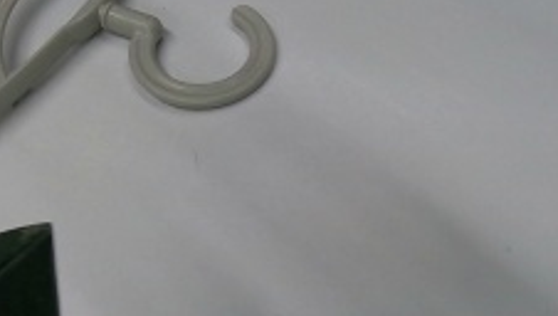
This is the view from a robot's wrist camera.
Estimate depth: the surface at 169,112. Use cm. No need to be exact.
approx. 23 cm
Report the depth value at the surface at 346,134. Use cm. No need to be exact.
approx. 22 cm
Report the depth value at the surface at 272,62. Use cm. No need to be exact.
approx. 24 cm
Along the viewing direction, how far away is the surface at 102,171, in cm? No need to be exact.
approx. 21 cm
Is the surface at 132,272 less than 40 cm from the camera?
yes
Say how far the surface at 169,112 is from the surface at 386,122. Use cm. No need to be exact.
approx. 9 cm
